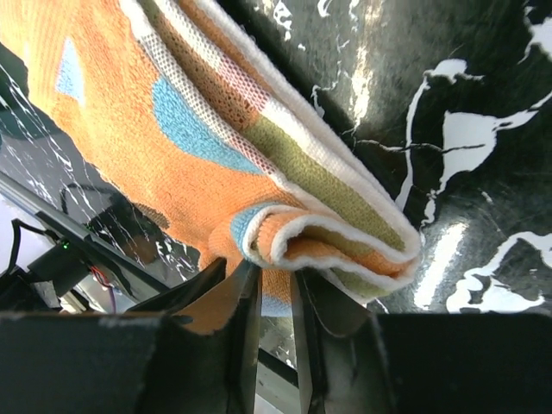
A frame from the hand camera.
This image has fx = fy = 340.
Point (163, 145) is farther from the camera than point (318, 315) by 6.1 cm.
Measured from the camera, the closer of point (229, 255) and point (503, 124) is point (503, 124).
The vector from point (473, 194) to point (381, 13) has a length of 5.6 cm.
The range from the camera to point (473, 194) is 9.7 cm.
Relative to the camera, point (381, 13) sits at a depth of 8.1 cm.
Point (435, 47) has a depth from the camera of 7.9 cm.
